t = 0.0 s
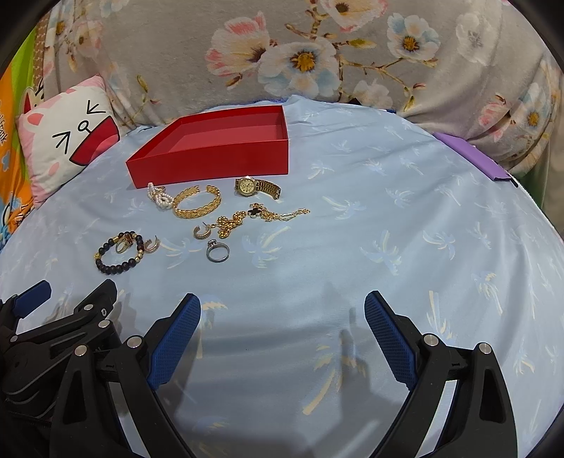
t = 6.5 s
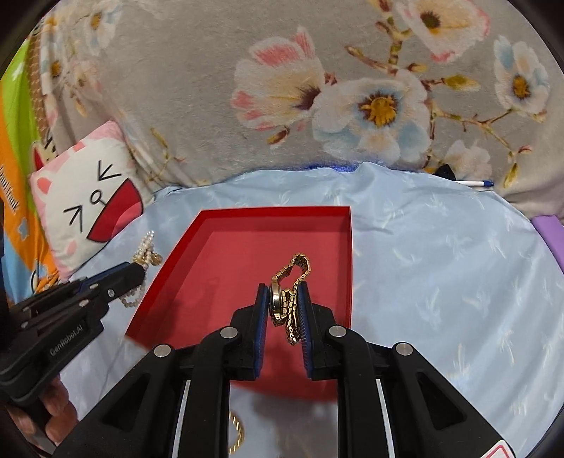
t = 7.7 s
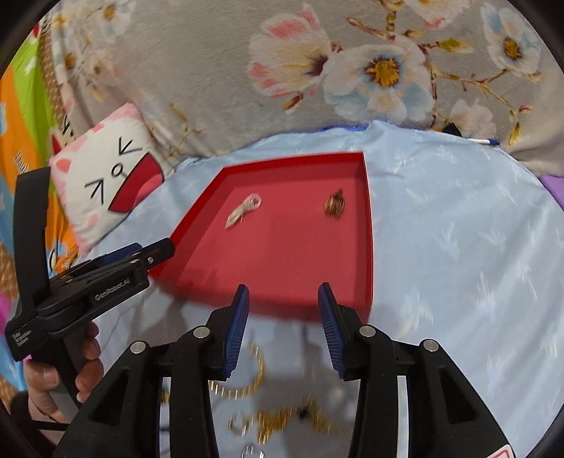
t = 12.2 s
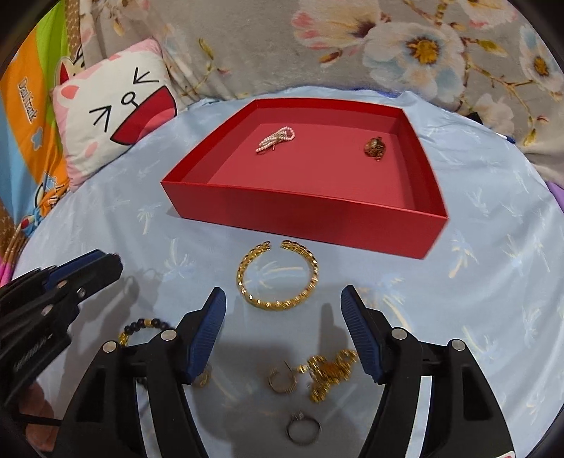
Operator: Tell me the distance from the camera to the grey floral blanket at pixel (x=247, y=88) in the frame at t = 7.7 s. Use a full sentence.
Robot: The distance between the lens and the grey floral blanket at pixel (x=247, y=88) in the frame at t = 7.7 s is 37.8 centimeters.
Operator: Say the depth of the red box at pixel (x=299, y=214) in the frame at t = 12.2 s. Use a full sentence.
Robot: The camera sees the red box at pixel (x=299, y=214) in the frame at t = 12.2 s at a depth of 15.6 centimeters.
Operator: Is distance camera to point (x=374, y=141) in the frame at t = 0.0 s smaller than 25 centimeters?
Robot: No
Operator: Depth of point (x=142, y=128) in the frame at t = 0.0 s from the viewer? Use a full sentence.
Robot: The estimated depth of point (x=142, y=128) in the frame at t = 0.0 s from the camera is 53.9 centimeters.
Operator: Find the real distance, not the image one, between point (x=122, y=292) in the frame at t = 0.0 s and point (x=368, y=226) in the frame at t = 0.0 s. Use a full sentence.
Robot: Point (x=368, y=226) in the frame at t = 0.0 s lies at a distance from point (x=122, y=292) in the frame at t = 0.0 s of about 23.9 centimeters.
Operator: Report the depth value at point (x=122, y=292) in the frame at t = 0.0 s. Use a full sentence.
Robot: The distance from the camera to point (x=122, y=292) in the frame at t = 0.0 s is 15.0 centimeters.
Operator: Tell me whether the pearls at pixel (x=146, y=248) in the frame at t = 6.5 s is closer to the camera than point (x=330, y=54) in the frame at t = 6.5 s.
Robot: Yes
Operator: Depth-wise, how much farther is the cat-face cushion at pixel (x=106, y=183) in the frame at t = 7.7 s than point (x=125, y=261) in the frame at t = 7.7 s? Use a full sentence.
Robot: The cat-face cushion at pixel (x=106, y=183) in the frame at t = 7.7 s is farther from the camera than point (x=125, y=261) in the frame at t = 7.7 s by 29.2 centimeters.
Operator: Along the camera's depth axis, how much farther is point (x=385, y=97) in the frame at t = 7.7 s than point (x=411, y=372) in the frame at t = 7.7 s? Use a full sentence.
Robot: Measured from the camera, point (x=385, y=97) in the frame at t = 7.7 s sits behind point (x=411, y=372) in the frame at t = 7.7 s by 26.4 centimeters.
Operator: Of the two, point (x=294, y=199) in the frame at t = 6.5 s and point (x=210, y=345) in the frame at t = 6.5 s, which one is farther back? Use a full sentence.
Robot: Of point (x=294, y=199) in the frame at t = 6.5 s and point (x=210, y=345) in the frame at t = 6.5 s, the one sitting further away is point (x=294, y=199) in the frame at t = 6.5 s.
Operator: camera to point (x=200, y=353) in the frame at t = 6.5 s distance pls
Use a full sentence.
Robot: Point (x=200, y=353) in the frame at t = 6.5 s sits 6.0 centimeters from the camera.
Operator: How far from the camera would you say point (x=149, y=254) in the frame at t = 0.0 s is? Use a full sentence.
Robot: Along the camera's viewing axis, point (x=149, y=254) in the frame at t = 0.0 s is 18.2 centimeters out.
